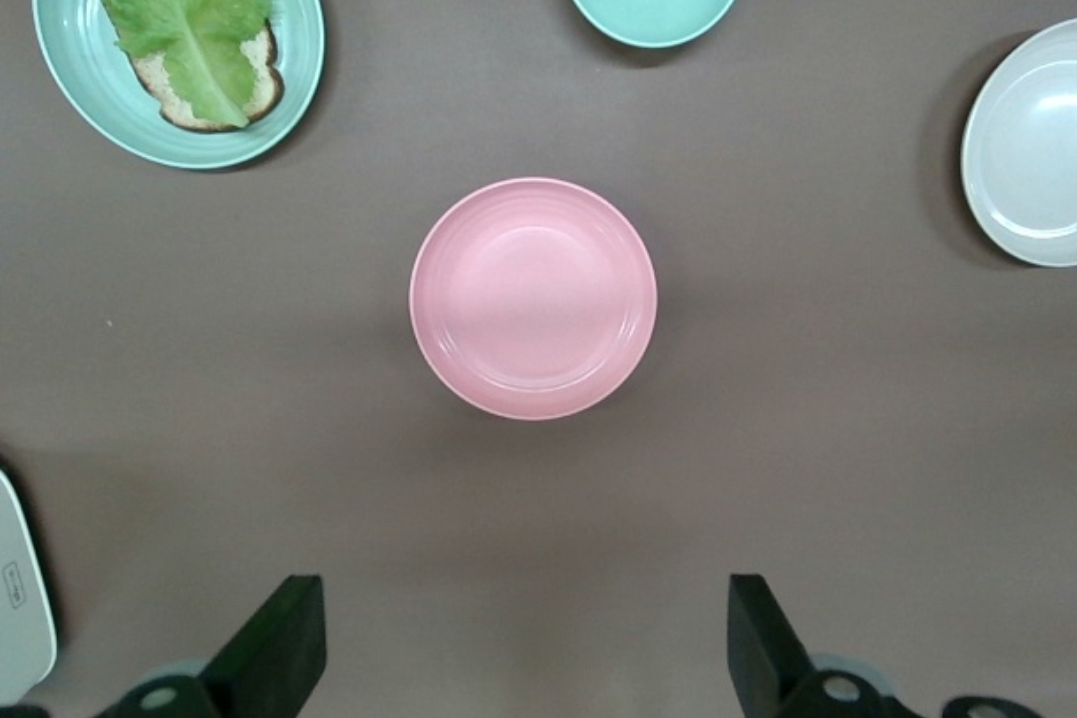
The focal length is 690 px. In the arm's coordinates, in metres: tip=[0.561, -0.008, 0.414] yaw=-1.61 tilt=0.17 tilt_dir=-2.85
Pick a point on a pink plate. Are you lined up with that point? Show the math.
Pink plate: at (533, 292)
Going straight down, the gripper lands at: (529, 281)
Gap right in the picture ≈ 0.002 m
Gap up in the picture ≈ -0.010 m
Picture right, in the arm's axes = (cos(yaw), sin(yaw)) = (cos(-1.61), sin(-1.61)) = (-0.039, -0.999)
Picture up, in the arm's axes = (-sin(yaw), cos(yaw)) = (0.999, -0.039)
Move = gap right × picture right + gap up × picture up = 0.002 × (-0.039, -0.999) + (-0.010) × (0.999, -0.039) = (-0.010, -0.002) m
Goal = tip + move = (0.561, -0.008) + (-0.010, -0.002) = (0.551, -0.010) m
Length of the move = √((-0.010)² + (-0.002)²) = 0.010 m
Lined up (within 0.02 m)? 0.010 < 0.02, so yes
